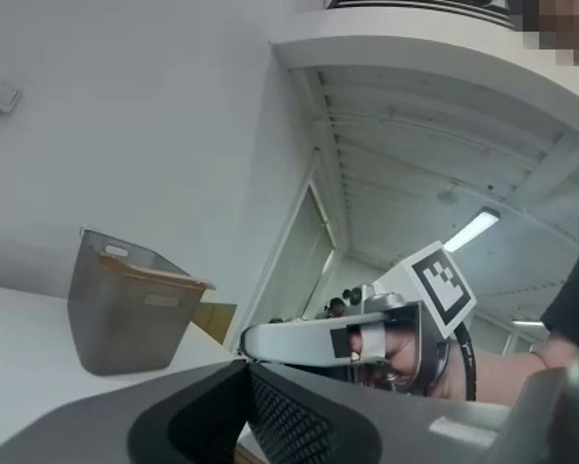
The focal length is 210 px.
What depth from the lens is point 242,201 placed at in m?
1.380

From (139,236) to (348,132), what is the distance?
219.0 cm

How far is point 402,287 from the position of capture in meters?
0.156

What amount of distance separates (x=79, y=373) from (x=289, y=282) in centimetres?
314.3

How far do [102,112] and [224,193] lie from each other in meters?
0.764

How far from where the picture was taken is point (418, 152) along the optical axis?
6.457ft

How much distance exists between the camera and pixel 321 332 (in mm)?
132

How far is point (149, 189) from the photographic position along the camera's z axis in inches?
29.01

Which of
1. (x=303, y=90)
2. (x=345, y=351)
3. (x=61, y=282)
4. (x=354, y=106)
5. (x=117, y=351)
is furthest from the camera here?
(x=354, y=106)

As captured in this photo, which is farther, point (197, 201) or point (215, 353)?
point (197, 201)

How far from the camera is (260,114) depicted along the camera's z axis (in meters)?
1.294

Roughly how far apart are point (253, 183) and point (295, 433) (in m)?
1.459

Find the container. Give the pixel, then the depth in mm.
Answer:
(129, 304), 285 mm

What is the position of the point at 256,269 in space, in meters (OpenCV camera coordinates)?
(-0.294, 0.335, 1.837)

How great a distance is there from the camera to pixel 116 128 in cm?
54.8

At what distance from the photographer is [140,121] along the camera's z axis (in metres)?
0.627

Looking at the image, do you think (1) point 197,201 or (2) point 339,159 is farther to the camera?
(2) point 339,159

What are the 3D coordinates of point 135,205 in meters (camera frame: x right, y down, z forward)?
(-0.606, -0.125, 0.693)
